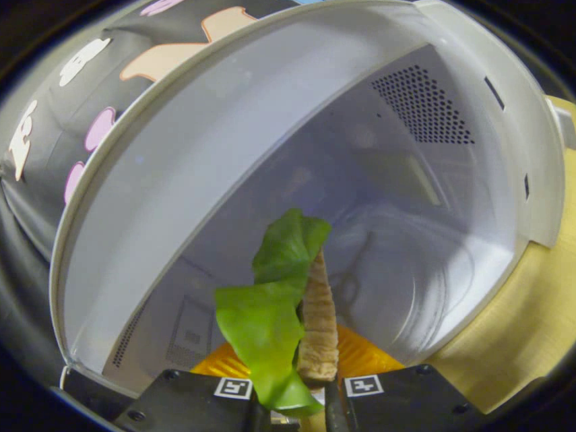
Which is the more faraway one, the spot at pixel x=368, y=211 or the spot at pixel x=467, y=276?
Looks like the spot at pixel x=368, y=211.
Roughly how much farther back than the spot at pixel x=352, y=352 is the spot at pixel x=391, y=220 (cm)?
Approximately 12.9 cm.
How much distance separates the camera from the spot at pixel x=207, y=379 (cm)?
Estimated at 5.6 cm.
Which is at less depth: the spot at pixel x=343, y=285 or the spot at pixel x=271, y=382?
It's the spot at pixel x=271, y=382.
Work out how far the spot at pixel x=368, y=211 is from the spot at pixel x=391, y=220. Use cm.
Just about 3.9 cm.
